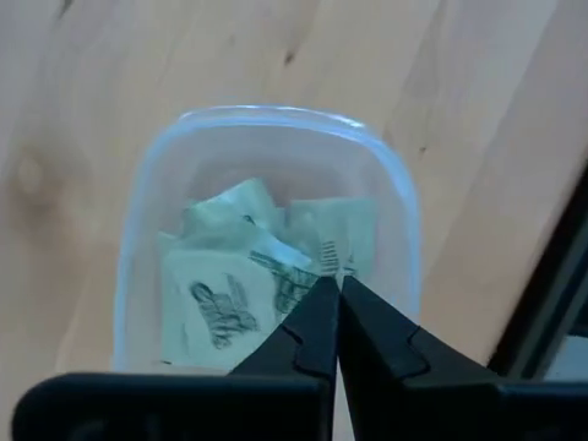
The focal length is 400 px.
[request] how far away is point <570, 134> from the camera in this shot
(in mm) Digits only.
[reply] 182
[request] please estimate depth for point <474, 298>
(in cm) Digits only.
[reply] 18.8
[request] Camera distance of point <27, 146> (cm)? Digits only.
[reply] 16.0
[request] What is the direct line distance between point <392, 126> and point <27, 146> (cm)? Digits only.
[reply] 15.3
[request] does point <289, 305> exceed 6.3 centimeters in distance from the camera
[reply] Yep
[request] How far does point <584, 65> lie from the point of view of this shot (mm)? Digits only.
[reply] 179
